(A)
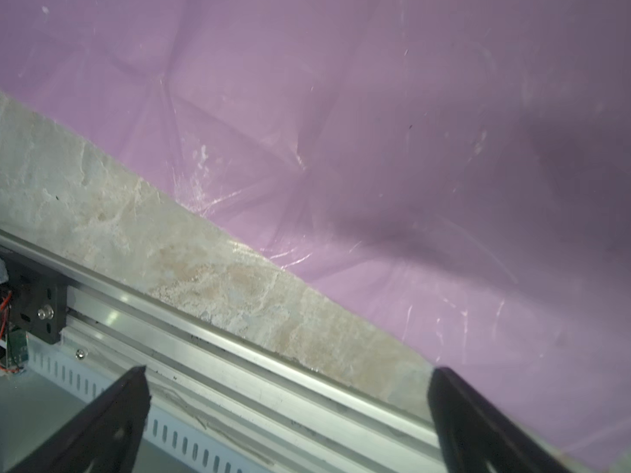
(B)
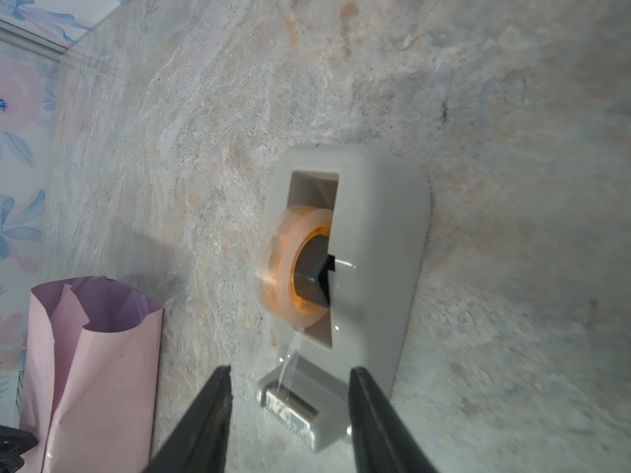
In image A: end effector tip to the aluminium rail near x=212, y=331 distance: 15.7cm
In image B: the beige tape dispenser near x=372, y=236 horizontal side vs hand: right
